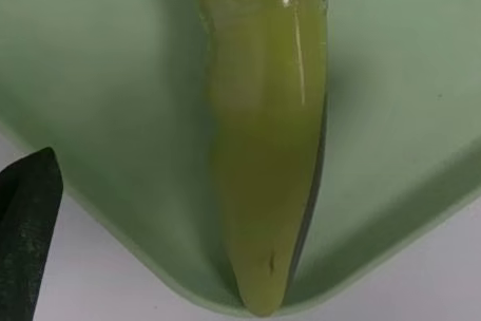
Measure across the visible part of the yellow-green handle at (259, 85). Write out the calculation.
Physical size: about 2.6 cm
Endpoints: (208, 88), (325, 82)
Size in the image = sqrt((325 - 208)^2 + (88 - 82)^2) = 117 px
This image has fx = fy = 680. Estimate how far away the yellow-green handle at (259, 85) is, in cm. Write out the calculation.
Distance from the camera = focal length * physical size / size in the image = 680 * 2.6 / 117 = 15.1 cm
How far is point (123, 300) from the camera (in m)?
0.210
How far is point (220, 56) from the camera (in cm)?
15.0
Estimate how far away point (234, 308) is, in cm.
19.6
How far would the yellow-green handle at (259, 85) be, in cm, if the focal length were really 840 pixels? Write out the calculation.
Distance from the camera = focal length * physical size / size in the image = 840 * 2.6 / 117 = 18.7 cm
